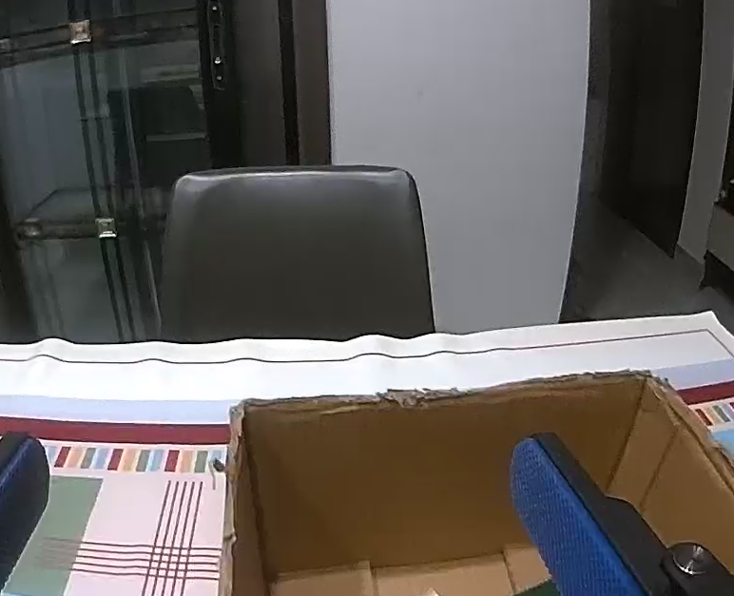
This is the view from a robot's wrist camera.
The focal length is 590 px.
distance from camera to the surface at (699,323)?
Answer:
Somewhere near 64.5 centimeters.
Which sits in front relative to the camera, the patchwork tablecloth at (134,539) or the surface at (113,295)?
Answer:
The nearer one is the patchwork tablecloth at (134,539).
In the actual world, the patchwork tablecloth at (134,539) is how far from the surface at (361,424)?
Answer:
20.6 centimeters
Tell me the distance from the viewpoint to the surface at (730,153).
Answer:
Estimated at 204.9 centimeters.
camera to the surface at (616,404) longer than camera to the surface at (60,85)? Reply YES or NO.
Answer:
NO
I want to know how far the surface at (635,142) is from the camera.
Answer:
I'd estimate 288.7 centimeters.
